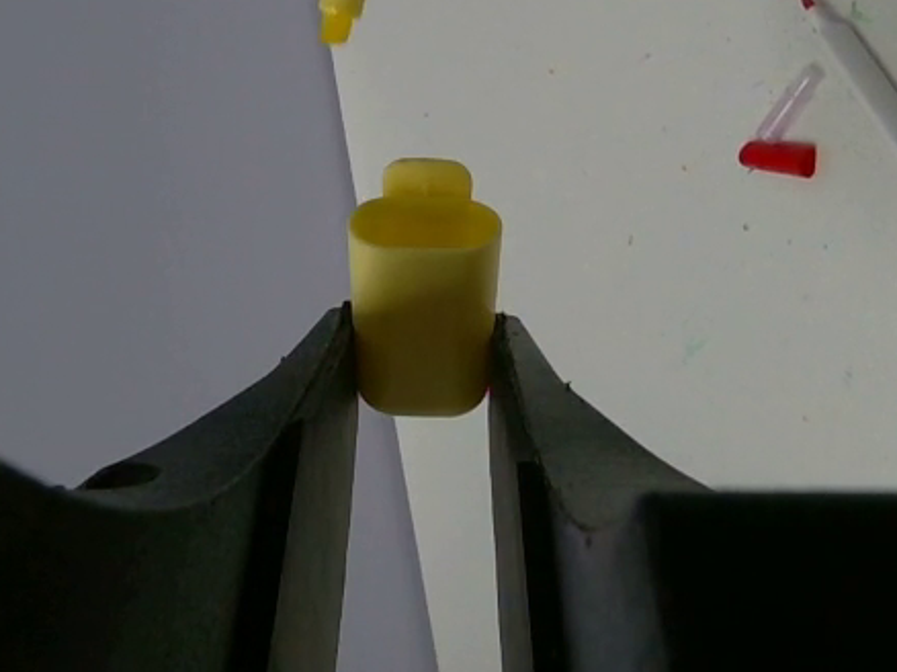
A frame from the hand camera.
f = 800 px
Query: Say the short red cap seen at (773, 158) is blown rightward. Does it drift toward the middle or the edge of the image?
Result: The edge
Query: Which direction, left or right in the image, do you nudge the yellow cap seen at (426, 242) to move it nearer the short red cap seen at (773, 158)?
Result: Right
